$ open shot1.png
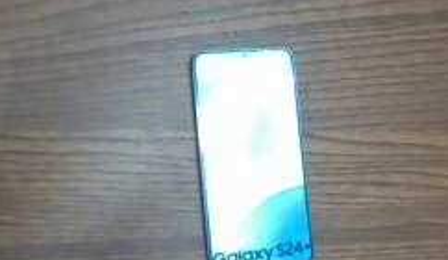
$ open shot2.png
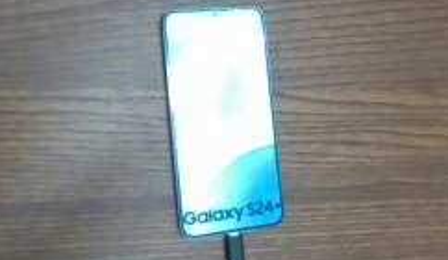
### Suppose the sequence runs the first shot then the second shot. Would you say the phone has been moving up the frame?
yes

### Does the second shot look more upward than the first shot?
no

